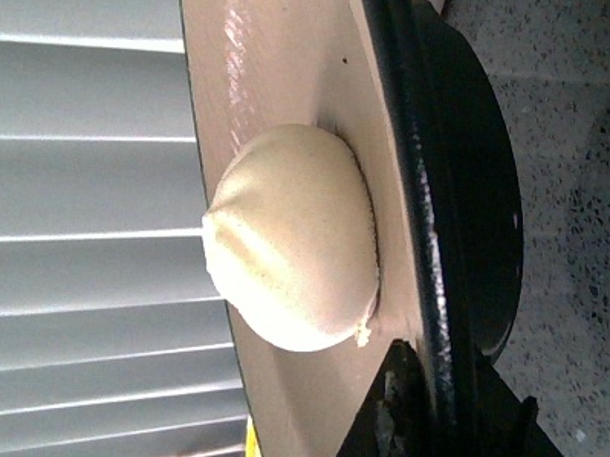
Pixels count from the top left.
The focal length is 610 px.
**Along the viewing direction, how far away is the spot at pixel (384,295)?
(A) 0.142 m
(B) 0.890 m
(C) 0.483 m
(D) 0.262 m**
A

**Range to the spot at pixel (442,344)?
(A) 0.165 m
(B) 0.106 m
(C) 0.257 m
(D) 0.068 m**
D

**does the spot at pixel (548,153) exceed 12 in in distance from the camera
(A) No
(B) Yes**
A

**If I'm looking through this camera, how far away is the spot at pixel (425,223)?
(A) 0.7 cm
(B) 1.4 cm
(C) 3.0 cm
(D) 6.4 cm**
D

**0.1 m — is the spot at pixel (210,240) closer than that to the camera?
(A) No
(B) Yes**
A

